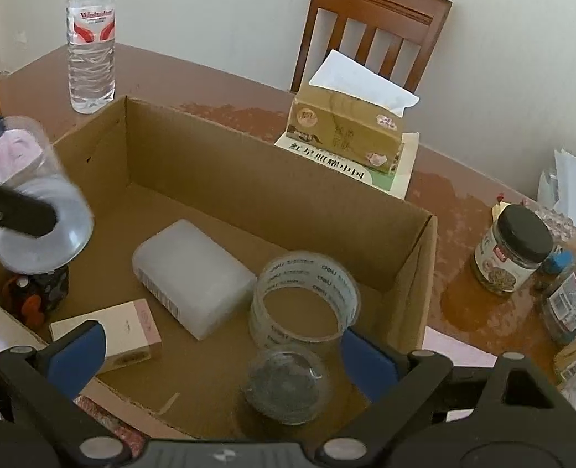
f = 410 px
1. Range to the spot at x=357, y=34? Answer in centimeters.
~108.8 centimeters
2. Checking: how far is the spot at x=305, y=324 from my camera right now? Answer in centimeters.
~34.1 centimeters
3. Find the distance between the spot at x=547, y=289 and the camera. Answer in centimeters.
~41.7 centimeters
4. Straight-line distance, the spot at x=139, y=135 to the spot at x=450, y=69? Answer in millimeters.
~1028 millimeters
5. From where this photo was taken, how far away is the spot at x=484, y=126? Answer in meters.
~1.145 meters
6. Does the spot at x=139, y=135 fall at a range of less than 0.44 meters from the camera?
yes
